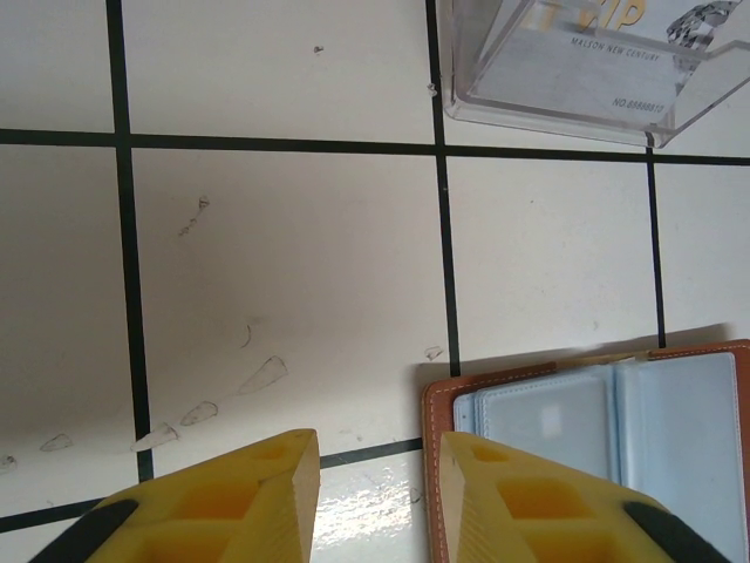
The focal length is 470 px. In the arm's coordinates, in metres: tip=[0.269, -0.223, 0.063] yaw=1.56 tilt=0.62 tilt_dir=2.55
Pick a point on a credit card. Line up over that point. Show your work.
Credit card: at (586, 59)
Spot straight below the gripper: (314, 400)
Gap right in the picture ~ 0.088 m
Gap up in the picture ~ 0.114 m
Picture right, in the arm's axes = (cos(yaw), sin(yaw)) = (cos(1.56), sin(1.56)) = (0.011, 1.000)
Picture up, in the arm's axes = (-sin(yaw), cos(yaw)) = (-1.000, 0.011)
Move = gap right * picture right + gap up * picture up = 0.088 * (0.011, 1.000) + 0.114 * (-1.000, 0.011) = (-0.113, 0.089) m
New position = tip + move = (0.269, -0.223) + (-0.113, 0.089) = (0.156, -0.134) m
Distance to move = sqrt((-0.113)**2 + 0.089**2) = 0.144 m
Lined up already (within 0.02 m)? 0.144 >= 0.02, so no
